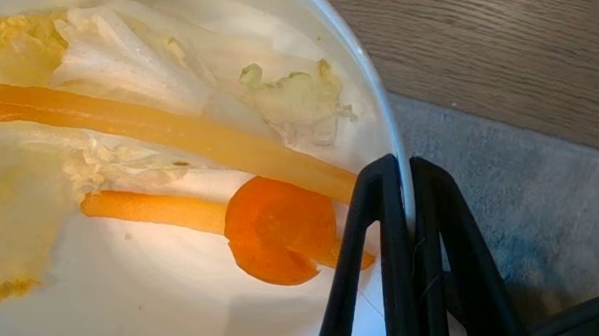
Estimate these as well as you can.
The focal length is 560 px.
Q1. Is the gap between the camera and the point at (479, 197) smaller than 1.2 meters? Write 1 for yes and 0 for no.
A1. 1

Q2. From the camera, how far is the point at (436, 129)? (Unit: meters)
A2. 0.732 meters

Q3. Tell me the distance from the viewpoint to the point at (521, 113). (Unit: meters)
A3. 0.692 meters

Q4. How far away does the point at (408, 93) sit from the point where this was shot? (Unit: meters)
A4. 0.731 meters

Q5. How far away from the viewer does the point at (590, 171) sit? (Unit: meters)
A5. 0.680 meters

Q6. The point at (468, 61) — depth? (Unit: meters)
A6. 0.698 meters

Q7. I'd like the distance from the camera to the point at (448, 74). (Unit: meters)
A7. 0.709 meters

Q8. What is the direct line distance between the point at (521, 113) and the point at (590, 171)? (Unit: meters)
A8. 0.116 meters

